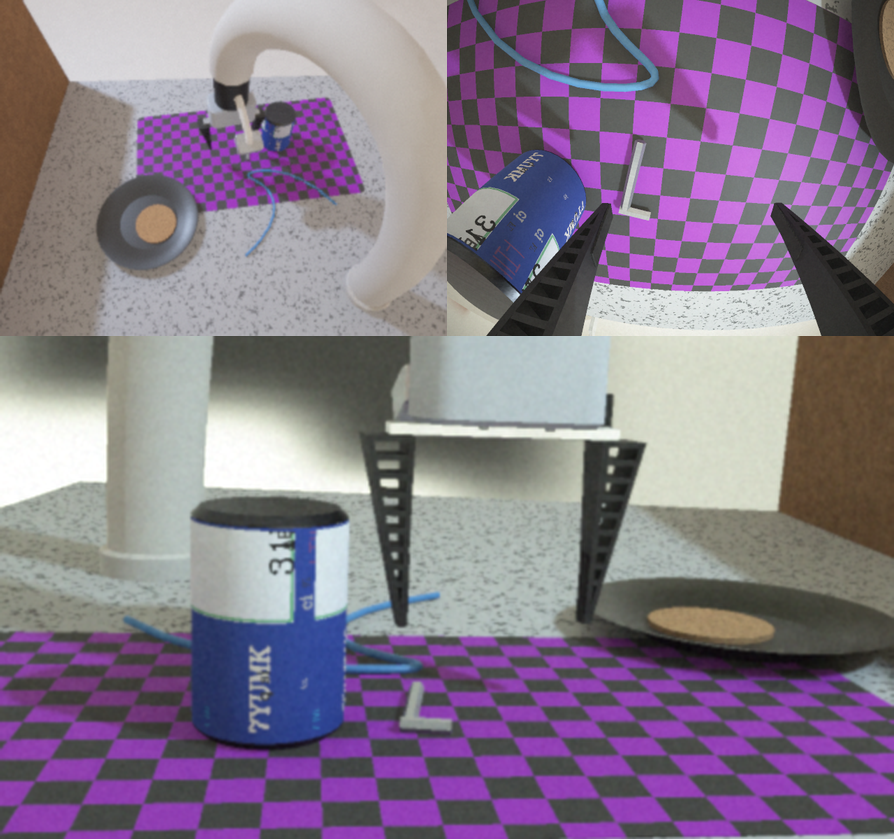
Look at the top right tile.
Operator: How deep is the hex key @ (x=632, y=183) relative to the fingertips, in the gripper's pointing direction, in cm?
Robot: The hex key @ (x=632, y=183) is 4.0 cm ahead.
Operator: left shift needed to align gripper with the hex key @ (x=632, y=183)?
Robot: Yes
